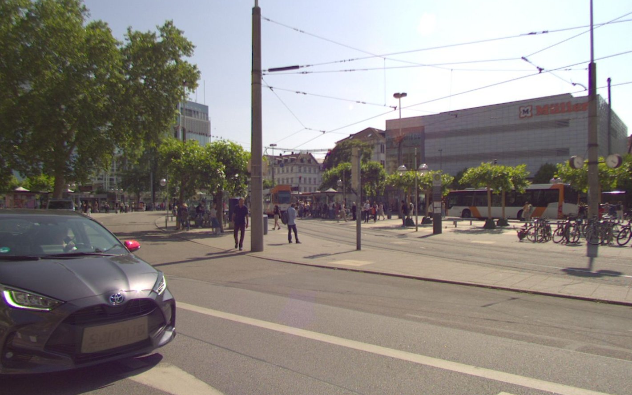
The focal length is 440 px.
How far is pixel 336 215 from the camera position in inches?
1750

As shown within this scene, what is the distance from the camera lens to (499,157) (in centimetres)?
6457

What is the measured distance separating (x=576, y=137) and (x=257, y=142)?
57438 millimetres

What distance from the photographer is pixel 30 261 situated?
4.82m

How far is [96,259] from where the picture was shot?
5484mm

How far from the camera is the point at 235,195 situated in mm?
27083

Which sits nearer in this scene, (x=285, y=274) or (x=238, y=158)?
(x=285, y=274)

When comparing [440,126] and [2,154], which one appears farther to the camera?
[440,126]

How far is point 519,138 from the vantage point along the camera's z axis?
2484 inches

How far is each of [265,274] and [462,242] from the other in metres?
14.0

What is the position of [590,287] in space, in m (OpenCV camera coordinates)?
(6.11, 1.95, 10.13)

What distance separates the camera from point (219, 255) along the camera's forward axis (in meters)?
15.7

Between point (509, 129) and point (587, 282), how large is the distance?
58.0 metres

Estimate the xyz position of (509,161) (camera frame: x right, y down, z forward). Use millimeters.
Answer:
(27303, -4912, 63731)

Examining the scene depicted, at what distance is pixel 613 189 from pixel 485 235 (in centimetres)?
710

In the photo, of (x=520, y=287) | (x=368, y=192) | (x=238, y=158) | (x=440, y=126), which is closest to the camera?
(x=520, y=287)

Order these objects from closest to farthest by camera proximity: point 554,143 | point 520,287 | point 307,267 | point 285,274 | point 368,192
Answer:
point 520,287 → point 285,274 → point 307,267 → point 368,192 → point 554,143

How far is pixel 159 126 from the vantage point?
121ft

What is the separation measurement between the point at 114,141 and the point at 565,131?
55.7 m

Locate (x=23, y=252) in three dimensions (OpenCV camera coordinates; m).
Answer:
(-3.90, 0.71, 5.78)

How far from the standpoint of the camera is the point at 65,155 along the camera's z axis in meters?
33.6

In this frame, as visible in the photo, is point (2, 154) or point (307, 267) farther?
point (2, 154)

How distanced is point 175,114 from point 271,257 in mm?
29267
